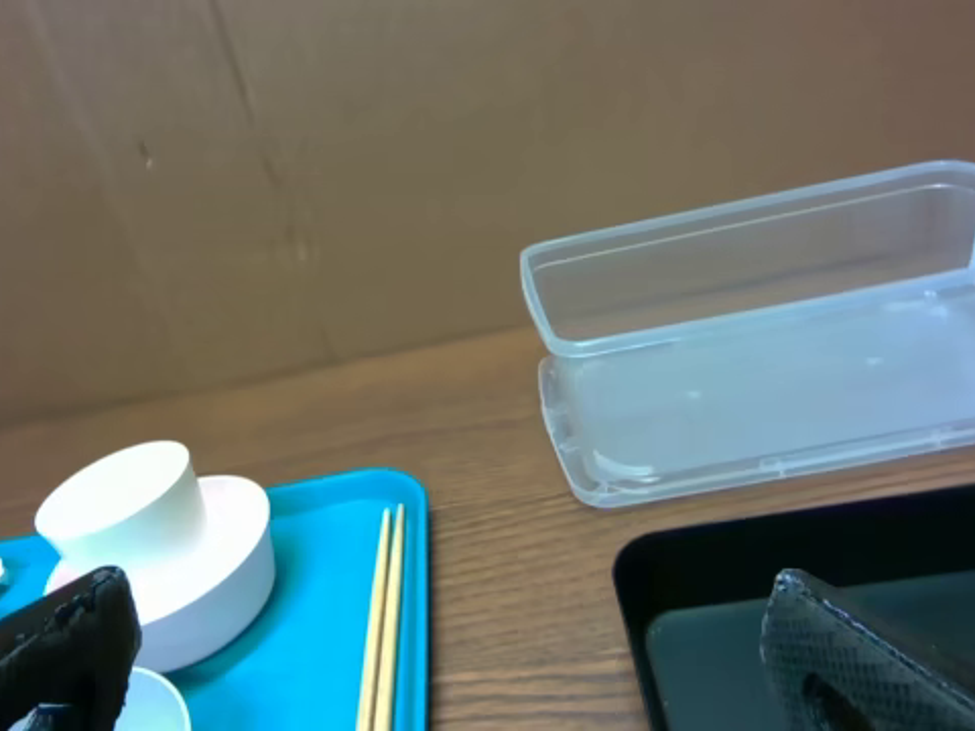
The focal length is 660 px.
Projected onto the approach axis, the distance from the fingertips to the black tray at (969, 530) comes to 15.7 centimeters.
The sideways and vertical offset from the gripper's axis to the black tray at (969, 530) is 22.5 centimeters right and 11.2 centimeters down.
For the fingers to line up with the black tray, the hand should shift 22.5 centimeters right.
